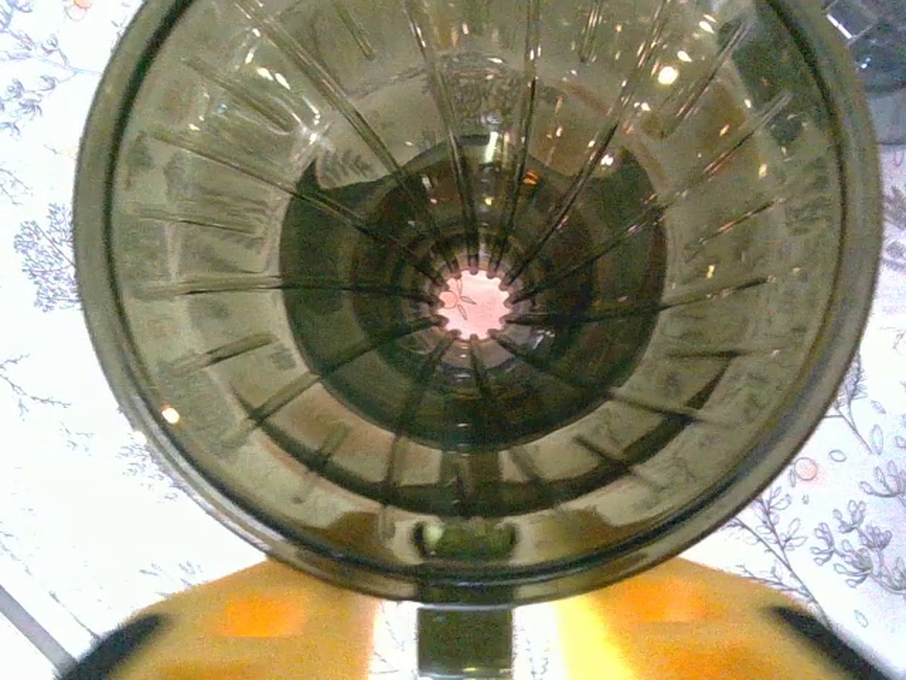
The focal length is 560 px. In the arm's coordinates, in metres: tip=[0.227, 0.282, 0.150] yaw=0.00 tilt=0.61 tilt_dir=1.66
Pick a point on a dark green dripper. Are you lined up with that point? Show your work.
Dark green dripper: at (474, 284)
Where the gripper would land if it went straight down: (464, 550)
Error right in the image ~ 0.000 m
Error up in the image ~ 0.073 m
Image right, in the arm's axes = (cos(yaw), sin(yaw)) = (cos(0.00), sin(0.00)) = (1.000, 0.000)
Image up, in the arm's axes = (-sin(yaw), cos(yaw)) = (0.000, 1.000)
Move = error right * image right + error up * image up = 0.000 * (1.000, 0.000) + 0.073 * (0.000, 1.000) = (0.000, 0.073) m
Target = tip + move = (0.227, 0.282) + (0.000, 0.073) = (0.227, 0.355) m
Distance to move = sqrt(0.000**2 + 0.073**2) = 0.073 m
Lined up (within 0.02 m)? 0.073 >= 0.02, so no
